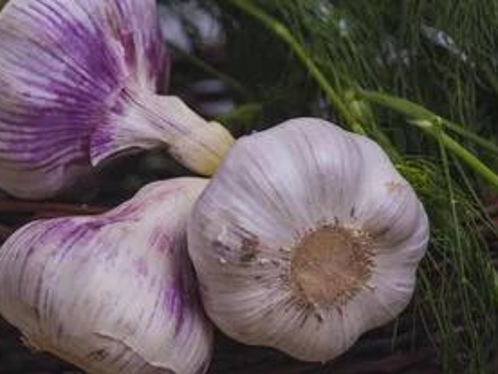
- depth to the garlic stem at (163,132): 68.1 centimetres
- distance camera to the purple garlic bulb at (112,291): 62.5 centimetres
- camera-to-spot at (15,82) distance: 66.6 centimetres
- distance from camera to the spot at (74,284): 62.6 centimetres
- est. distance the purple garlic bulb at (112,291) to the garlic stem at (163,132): 7.6 centimetres
